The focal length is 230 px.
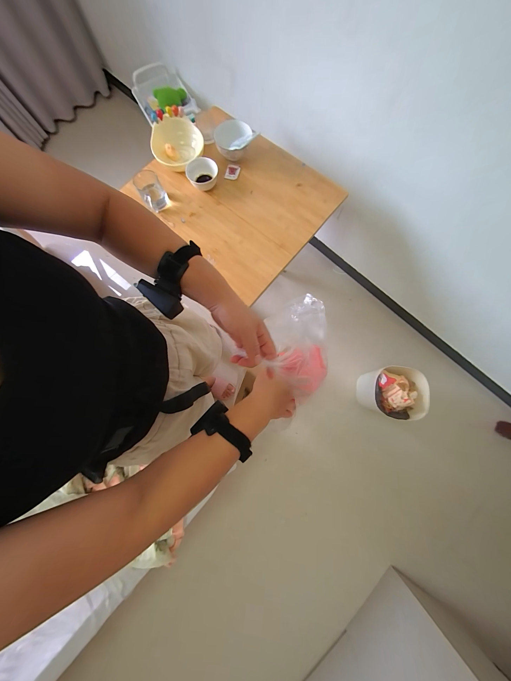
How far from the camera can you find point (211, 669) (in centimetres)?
126.3

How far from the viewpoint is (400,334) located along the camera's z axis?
1.325 meters

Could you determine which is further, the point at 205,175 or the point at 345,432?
the point at 345,432

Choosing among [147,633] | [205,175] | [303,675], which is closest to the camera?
[205,175]

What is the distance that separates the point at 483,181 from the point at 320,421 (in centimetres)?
119.8

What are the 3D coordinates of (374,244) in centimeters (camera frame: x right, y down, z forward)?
(64.1, -52.0, 124.9)

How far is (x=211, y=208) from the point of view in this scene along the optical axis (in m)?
0.848

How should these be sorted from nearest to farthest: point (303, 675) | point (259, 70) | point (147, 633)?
point (259, 70) → point (303, 675) → point (147, 633)

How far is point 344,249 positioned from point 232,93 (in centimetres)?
96.0

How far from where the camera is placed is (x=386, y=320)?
1348 millimetres

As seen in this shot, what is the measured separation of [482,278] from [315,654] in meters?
1.910

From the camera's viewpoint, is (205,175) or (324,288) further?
(324,288)

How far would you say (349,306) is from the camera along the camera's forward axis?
1359mm

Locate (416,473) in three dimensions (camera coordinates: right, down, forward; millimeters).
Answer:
(812, 669, 1162)

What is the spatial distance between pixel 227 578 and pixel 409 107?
8.383 ft

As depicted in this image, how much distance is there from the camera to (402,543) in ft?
3.759

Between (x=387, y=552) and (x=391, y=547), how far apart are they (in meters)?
0.036

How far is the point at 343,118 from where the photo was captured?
904 mm

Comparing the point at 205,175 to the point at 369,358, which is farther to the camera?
the point at 369,358

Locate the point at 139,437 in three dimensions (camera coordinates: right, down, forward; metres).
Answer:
(-0.192, 0.160, 0.381)

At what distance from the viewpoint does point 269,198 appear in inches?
33.78

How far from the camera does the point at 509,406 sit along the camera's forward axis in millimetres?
1230
